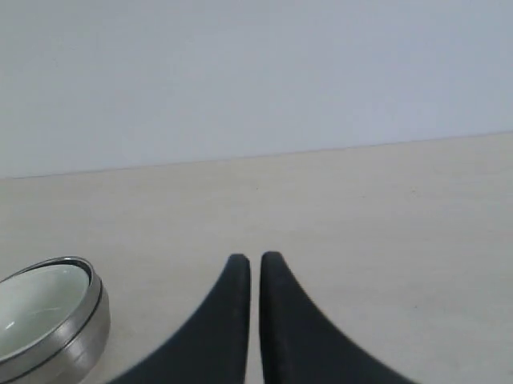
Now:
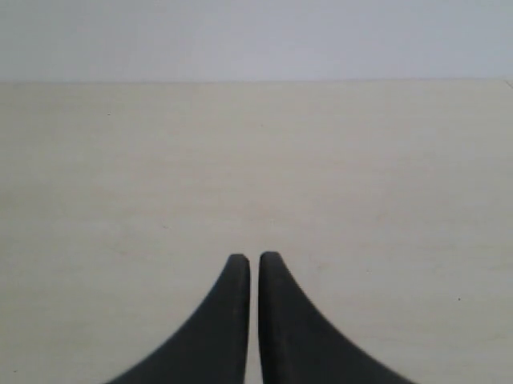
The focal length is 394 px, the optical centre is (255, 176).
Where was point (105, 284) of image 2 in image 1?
hidden
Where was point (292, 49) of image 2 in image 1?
[440, 106]
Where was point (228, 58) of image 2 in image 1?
[368, 122]
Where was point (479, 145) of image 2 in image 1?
out of view
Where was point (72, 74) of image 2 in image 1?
[225, 152]
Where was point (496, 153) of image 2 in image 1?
out of view
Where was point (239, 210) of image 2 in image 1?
[401, 291]
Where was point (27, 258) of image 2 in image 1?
hidden
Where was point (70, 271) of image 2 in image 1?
hidden
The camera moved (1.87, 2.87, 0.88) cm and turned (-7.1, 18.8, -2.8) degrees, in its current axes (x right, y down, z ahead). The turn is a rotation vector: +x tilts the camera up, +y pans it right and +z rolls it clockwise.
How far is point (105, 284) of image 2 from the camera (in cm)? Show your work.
Match in image 1: hidden, so can't triangulate
Estimated depth: about 32.3 cm
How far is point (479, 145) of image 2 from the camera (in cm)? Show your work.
Match in image 1: out of view, so can't triangulate
Estimated depth: about 47.5 cm
